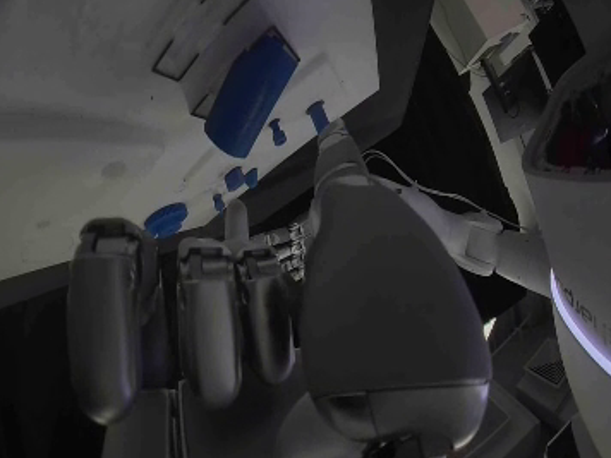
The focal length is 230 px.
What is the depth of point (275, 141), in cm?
21.8
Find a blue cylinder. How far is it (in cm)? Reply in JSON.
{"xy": [258, 79], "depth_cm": 11.5}
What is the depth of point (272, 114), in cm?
20.6
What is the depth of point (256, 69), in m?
0.112
